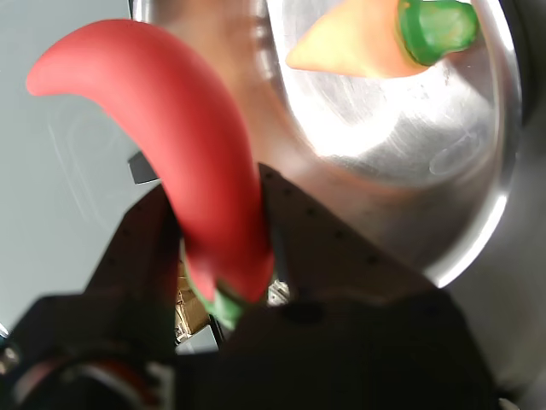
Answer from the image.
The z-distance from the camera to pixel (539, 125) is 13.9 cm.
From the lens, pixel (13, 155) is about 33.5 cm away.
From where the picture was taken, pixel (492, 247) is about 19.6 cm away.
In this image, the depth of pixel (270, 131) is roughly 25.4 cm.
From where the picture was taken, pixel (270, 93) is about 25.4 cm away.
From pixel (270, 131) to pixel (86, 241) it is 33.5 cm.
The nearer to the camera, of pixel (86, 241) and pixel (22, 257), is pixel (22, 257).
